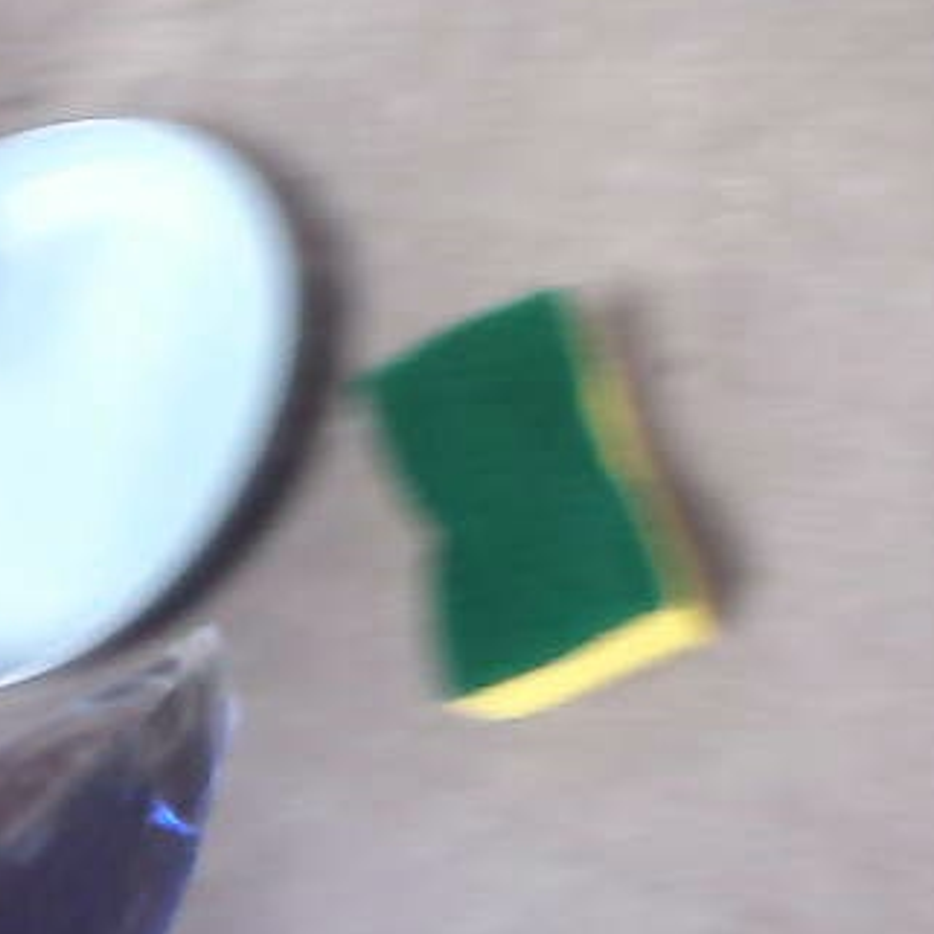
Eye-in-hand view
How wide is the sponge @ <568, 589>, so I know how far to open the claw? 2.6 in.
